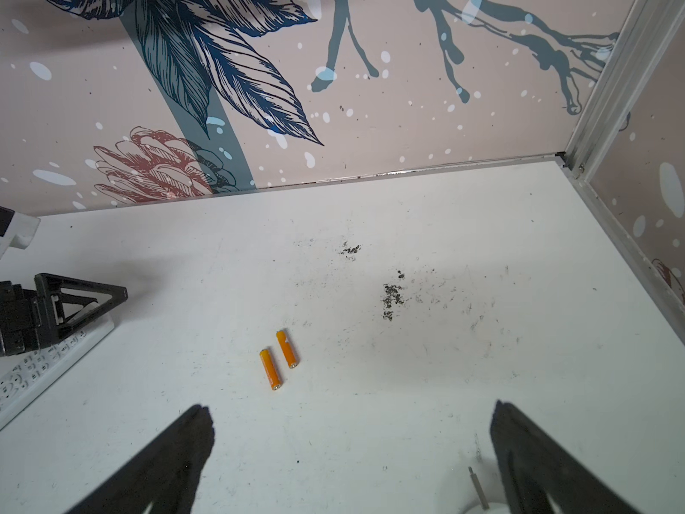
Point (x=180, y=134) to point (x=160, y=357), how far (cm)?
33.6

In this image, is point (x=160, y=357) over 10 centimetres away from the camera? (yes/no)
yes

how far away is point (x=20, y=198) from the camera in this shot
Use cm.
58.6

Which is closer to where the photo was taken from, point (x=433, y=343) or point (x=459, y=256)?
point (x=433, y=343)

